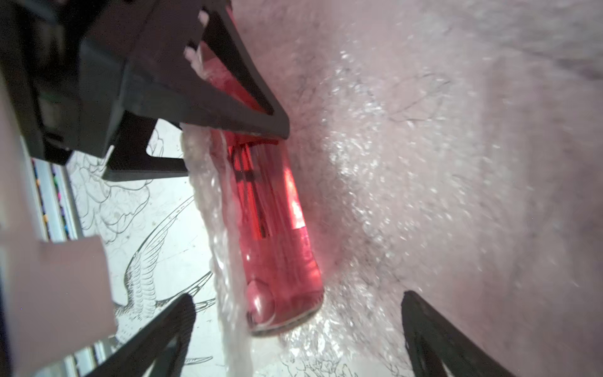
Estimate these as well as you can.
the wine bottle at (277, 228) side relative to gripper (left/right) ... left
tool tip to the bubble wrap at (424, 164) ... 11cm
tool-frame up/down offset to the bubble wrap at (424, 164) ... 4cm up
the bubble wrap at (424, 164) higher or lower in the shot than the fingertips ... higher
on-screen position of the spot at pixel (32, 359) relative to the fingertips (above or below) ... below
